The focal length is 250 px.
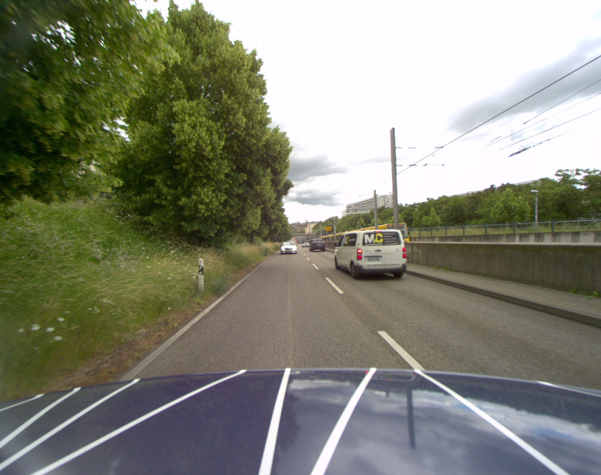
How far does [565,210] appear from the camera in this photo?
160 ft

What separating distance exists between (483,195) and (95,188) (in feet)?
255

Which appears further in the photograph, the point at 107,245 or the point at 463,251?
the point at 463,251

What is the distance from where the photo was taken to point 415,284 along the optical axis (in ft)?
27.7

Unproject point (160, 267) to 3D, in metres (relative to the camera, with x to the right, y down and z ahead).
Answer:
(-4.28, 0.92, 7.45)

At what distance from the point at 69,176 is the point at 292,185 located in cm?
2662

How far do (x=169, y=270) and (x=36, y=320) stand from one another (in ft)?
12.5

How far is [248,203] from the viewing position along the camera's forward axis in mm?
12906

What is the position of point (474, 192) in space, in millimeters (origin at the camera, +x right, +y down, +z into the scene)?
(42010, -10826, 63940)

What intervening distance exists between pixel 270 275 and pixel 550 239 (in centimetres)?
1726

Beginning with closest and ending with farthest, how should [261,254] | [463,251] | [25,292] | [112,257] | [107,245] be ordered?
[25,292], [112,257], [107,245], [463,251], [261,254]

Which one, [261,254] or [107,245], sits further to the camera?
[261,254]

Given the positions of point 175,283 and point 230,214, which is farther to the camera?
point 230,214

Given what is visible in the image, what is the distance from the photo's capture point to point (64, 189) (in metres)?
3.65

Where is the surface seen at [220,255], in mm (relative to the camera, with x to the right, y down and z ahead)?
(-4531, 1033, 13944)

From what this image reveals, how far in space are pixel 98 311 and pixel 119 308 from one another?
0.51 metres

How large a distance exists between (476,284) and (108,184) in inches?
374

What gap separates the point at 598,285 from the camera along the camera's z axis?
523cm

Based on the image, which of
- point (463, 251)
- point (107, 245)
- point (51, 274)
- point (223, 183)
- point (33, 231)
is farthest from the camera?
point (223, 183)

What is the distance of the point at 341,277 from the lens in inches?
424

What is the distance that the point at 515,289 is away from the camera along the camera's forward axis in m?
6.88

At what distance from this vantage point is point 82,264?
6.23m

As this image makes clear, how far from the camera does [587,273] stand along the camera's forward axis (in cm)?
538
